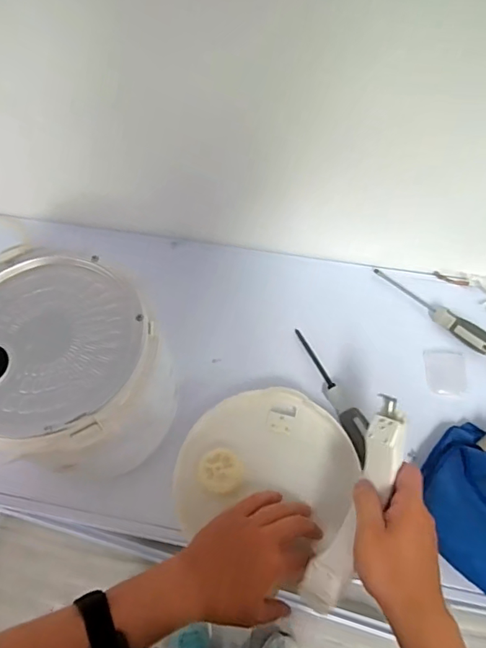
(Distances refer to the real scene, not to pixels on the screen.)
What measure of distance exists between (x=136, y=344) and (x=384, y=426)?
24.7cm

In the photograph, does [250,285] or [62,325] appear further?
[250,285]

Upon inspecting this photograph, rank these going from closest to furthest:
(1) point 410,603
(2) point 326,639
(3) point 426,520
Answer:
(1) point 410,603, (3) point 426,520, (2) point 326,639

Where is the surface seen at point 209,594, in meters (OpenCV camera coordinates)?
(-0.030, 0.243, 0.433)

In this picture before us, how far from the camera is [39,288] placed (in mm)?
468

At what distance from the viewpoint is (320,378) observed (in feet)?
2.004

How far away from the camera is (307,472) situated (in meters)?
0.559

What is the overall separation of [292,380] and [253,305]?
4.95 inches

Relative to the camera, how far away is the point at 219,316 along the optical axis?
668 millimetres

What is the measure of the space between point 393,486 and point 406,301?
293 mm

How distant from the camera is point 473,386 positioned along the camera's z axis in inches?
24.02

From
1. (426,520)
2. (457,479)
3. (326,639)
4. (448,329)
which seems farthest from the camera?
(326,639)

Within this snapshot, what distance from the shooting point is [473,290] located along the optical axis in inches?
26.49

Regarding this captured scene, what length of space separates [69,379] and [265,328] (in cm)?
30.0

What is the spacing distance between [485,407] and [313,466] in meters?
0.230

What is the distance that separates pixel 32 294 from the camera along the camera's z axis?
1.525 ft

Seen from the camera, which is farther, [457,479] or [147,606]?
[457,479]

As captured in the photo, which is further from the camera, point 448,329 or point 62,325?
point 448,329

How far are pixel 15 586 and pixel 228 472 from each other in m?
1.281

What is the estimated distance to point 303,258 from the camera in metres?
0.707

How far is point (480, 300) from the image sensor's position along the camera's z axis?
2.175 feet

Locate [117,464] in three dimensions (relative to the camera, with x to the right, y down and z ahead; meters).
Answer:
(-0.133, 0.149, 0.511)

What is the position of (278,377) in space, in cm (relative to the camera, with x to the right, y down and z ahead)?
(4.6, 6.9, 62.4)
